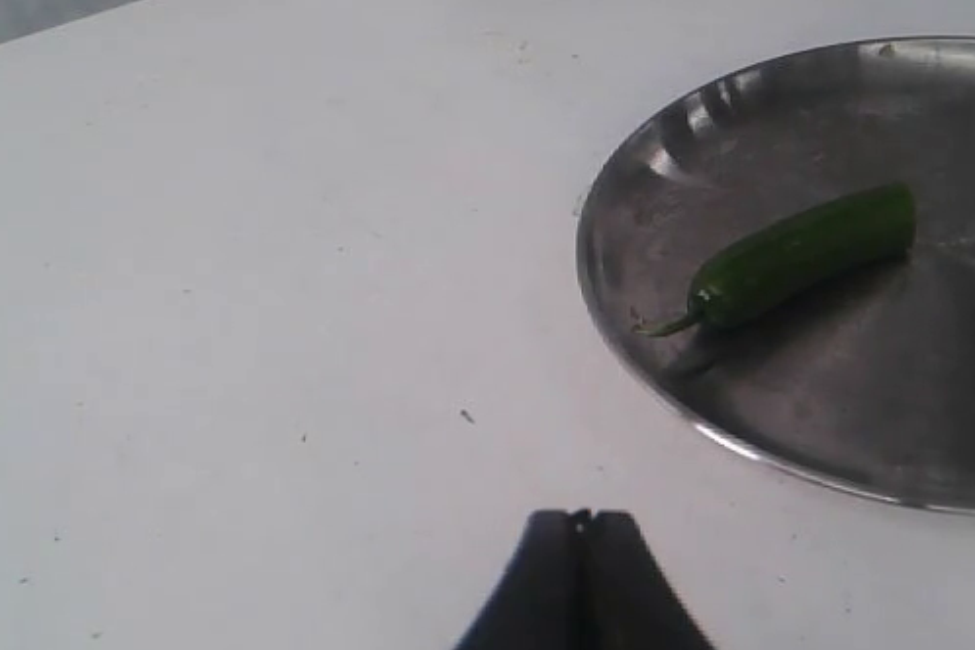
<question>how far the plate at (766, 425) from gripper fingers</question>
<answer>approximately 19.4 cm</answer>
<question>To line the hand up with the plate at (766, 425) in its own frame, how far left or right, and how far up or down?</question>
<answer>6.0 cm to the right / 6.5 cm down</answer>
